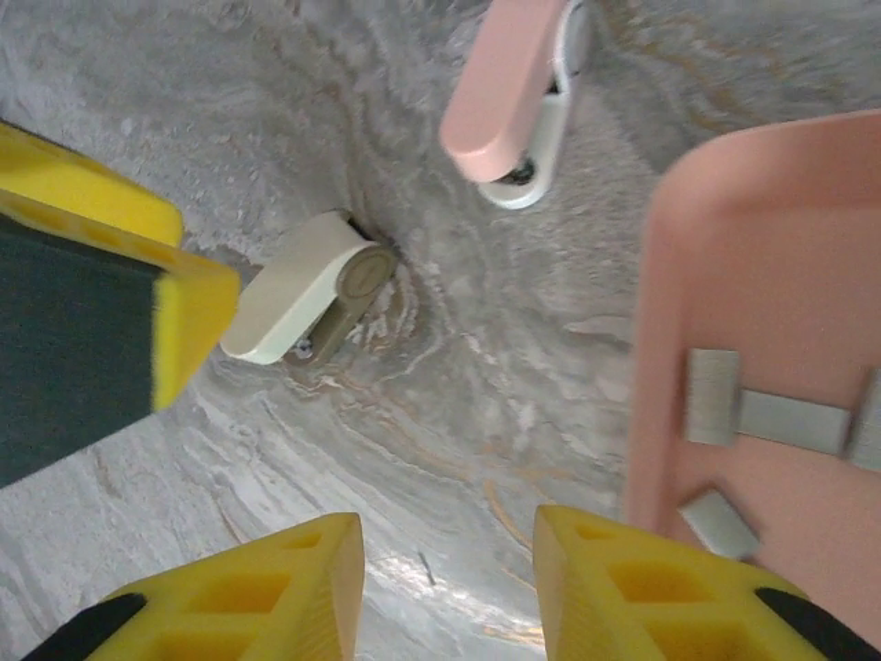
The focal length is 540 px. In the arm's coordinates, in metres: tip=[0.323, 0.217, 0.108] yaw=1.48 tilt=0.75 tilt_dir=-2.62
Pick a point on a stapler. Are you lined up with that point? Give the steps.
Stapler: pixel (503, 127)
Spot straight below the gripper: (581, 477)
Error right in the picture ≈ -0.004 m
Error up in the picture ≈ 0.100 m
Picture right, in the arm's axes = (cos(yaw), sin(yaw)) = (cos(1.48), sin(1.48)) = (0.091, 0.996)
Picture up, in the arm's axes = (-sin(yaw), cos(yaw)) = (-0.996, 0.091)
Move = error right × picture right + error up × picture up = -0.004 × (0.091, 0.996) + 0.100 × (-0.996, 0.091) = (-0.100, 0.005) m
Target = tip + move = (0.323, 0.217) + (-0.100, 0.005) = (0.223, 0.222) m
Distance to move = √((-0.100)² + 0.005²) = 0.100 m
Lined up (within 0.02 m)? 0.100 ≥ 0.02, so no
